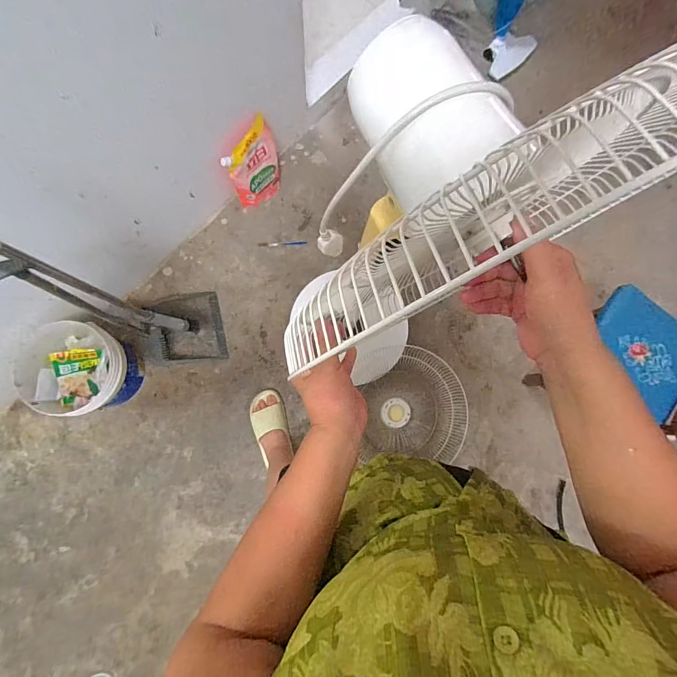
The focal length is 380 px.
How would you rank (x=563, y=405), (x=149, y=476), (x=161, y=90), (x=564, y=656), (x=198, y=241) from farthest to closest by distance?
(x=198, y=241), (x=149, y=476), (x=161, y=90), (x=563, y=405), (x=564, y=656)

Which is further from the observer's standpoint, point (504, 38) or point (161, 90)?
point (504, 38)

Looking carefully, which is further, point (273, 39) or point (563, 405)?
point (273, 39)

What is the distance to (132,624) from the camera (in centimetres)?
109.7

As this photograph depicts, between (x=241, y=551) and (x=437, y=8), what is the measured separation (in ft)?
6.282

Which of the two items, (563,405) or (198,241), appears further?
(198,241)

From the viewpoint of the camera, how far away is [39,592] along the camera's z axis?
1.075 meters

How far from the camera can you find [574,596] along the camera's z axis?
0.211 m

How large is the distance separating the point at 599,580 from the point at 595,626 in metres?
0.032

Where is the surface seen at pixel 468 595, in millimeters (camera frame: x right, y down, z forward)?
(75, 149, 220)

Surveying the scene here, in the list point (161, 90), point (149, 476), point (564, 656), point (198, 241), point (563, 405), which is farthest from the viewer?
point (198, 241)

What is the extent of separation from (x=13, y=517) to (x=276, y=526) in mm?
1243

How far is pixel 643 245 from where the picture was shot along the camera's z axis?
1343 millimetres

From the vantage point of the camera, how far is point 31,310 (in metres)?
1.014

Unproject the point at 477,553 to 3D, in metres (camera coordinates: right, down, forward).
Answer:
(0.089, 0.138, 0.244)

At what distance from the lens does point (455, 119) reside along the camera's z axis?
1.045ft

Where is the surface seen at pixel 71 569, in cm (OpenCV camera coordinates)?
(-76.9, 66.6, 109.3)

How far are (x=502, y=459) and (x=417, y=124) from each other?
1139mm

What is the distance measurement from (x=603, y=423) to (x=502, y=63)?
5.361ft

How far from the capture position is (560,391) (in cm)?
32.0

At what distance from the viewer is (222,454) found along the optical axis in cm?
118.7

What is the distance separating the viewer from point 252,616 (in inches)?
11.54

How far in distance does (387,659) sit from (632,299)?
45.80 inches
